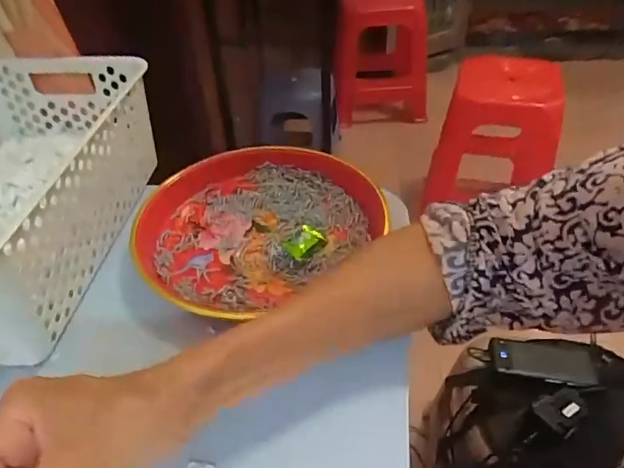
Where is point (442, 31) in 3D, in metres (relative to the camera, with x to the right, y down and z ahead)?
(0.721, -1.120, 2.629)

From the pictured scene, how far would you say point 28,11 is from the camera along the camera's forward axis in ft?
1.531

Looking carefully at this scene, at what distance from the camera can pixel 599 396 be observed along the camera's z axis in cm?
67.8

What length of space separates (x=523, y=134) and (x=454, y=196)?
48.3cm

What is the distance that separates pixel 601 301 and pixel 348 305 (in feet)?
0.516

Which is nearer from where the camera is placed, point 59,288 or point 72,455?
point 72,455

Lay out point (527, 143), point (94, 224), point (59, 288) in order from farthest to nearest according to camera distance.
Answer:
point (527, 143)
point (94, 224)
point (59, 288)

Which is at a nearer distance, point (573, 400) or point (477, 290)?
point (477, 290)

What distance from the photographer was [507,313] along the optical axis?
0.336 metres

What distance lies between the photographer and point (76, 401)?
0.720ft

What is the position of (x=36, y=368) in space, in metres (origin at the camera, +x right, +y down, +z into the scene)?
(-0.204, 0.099, 0.341)

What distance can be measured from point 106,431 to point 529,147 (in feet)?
5.603

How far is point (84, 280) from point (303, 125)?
192.3cm

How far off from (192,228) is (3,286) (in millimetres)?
179

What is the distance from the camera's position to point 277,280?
0.389 m

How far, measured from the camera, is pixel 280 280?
389 millimetres

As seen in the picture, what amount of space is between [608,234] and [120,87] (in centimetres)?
46.0

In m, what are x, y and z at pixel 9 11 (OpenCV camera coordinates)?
(-0.302, -0.221, 0.467)

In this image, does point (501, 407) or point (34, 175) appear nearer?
point (34, 175)

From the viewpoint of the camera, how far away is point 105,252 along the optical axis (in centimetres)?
41.6

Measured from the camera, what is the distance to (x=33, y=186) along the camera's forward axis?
40.0cm

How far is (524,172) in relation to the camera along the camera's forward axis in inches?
70.09

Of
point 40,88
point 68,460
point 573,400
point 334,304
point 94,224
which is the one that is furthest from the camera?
point 573,400
